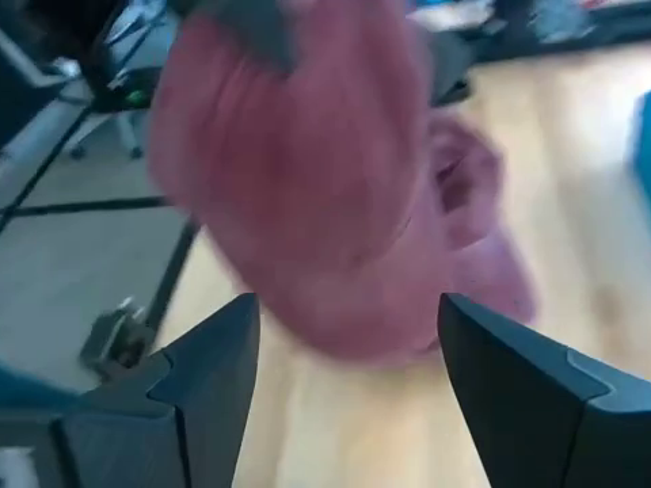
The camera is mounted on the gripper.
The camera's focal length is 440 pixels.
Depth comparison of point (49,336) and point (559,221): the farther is point (49,336).
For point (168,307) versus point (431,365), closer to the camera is point (431,365).
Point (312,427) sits 12.9 inches from the camera.
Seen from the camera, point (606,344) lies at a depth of 12.6 inches.
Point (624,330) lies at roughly 12.8 inches from the camera.
